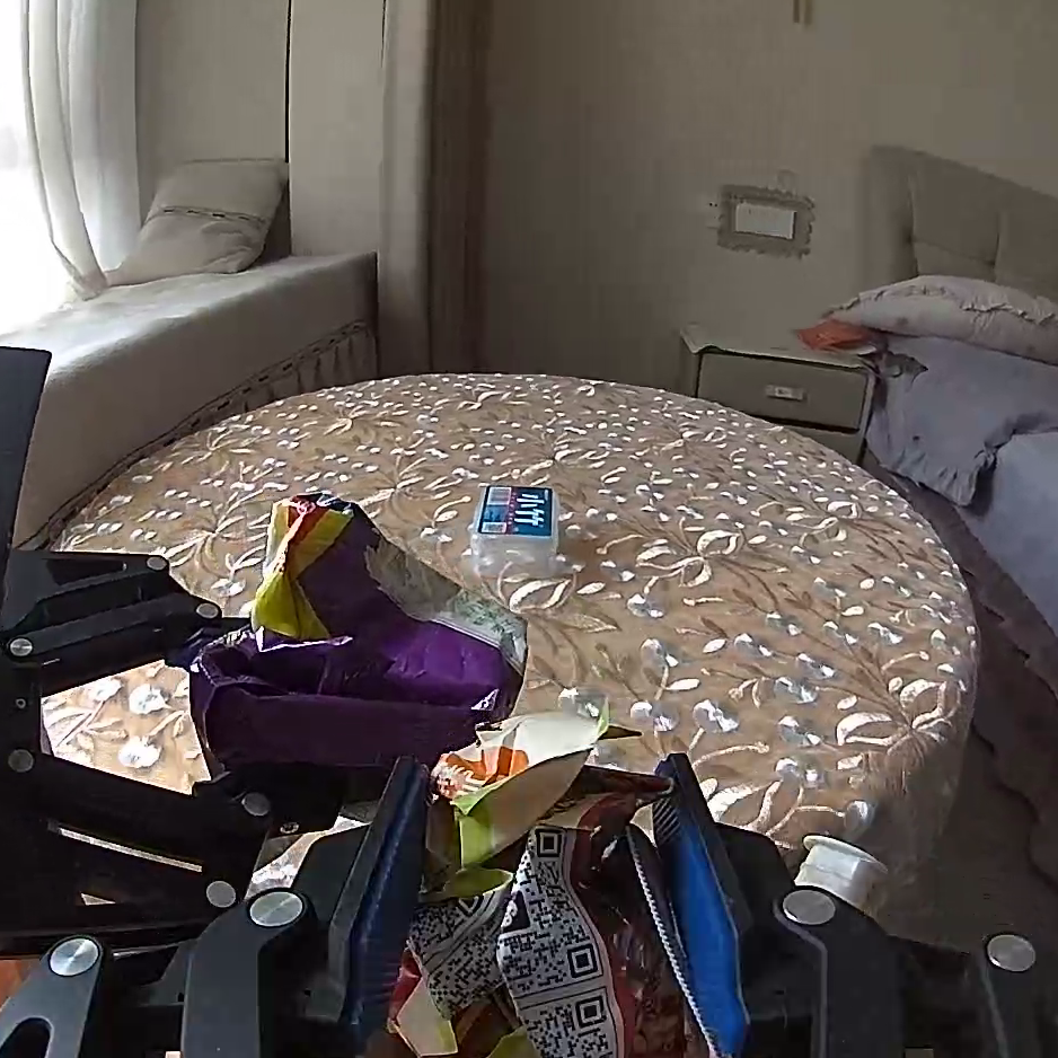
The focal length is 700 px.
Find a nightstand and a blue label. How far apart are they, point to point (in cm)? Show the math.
Nightstand: pixel (811, 390), depth ~ 158.6 cm
Blue label: pixel (510, 508), depth ~ 46.5 cm
Offset in the image plane ~ 84.6 cm
Depth offset = 158.6 - 46.5 = 112.1 cm
Straight-line distance = sqrt(offset in the image plane**2 + depth offset**2) = sqrt(84.6**2 + 112.1**2) = 140.4 cm
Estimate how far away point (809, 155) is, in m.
1.53
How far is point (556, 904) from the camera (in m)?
0.10
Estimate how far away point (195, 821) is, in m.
0.14
